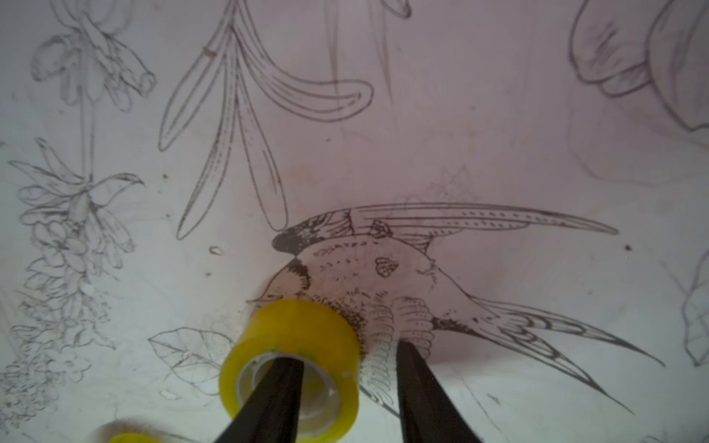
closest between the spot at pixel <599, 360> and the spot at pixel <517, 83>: the spot at pixel <517, 83>
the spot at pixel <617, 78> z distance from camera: 6.7 cm
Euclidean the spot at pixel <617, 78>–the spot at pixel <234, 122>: 10.9 cm
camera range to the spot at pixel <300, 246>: 8.8 cm
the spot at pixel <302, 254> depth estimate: 8.9 cm
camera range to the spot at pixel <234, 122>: 7.8 cm
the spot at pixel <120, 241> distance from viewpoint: 9.3 cm
